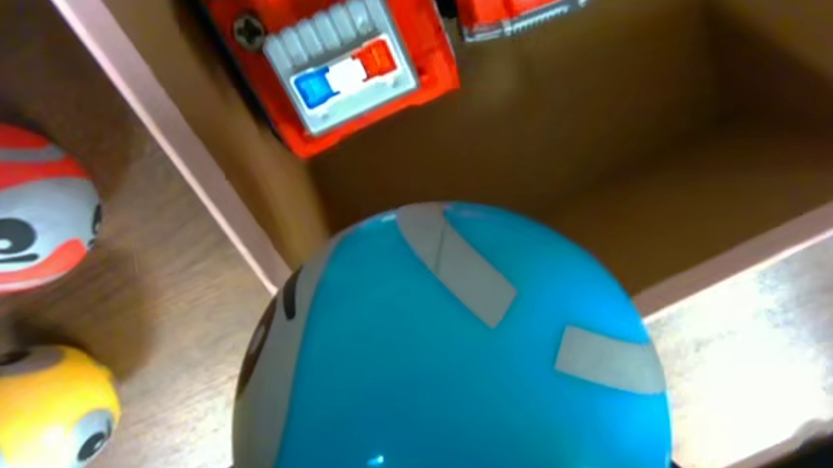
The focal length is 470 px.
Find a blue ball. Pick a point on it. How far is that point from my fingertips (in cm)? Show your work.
Where the fingertips would meet: pixel (453, 422), depth ≈ 9.5 cm
Blue ball: pixel (451, 383), depth ≈ 5.7 cm
Ahead = object depth - fingertip depth = 5.7 - 9.5 = -3.8 cm
Right of the fingertips ≈ 0.0 cm
Down from the fingertips ≈ -1.8 cm
Total distance = √(ahead² + right² + down²) = √((-3.8)² + 0.0² + (-1.8)²) = 4.2 cm
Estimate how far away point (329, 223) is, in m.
0.194
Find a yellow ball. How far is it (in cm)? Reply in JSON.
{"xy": [57, 413], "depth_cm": 18.3}
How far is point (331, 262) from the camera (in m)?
0.068
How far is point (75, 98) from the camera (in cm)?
18.0
